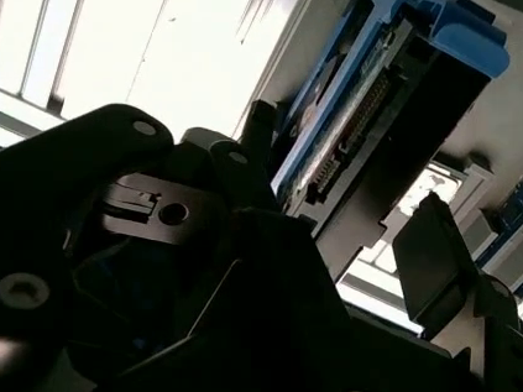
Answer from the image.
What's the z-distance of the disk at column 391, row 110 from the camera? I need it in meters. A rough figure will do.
~0.11 m
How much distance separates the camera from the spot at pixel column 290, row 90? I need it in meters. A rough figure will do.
~0.27 m
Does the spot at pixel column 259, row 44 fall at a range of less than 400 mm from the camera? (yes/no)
Yes
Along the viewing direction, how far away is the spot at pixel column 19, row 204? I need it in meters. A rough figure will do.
~0.08 m
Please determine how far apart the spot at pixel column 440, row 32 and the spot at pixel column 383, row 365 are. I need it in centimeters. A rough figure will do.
~7 cm
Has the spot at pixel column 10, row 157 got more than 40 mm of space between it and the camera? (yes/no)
Yes
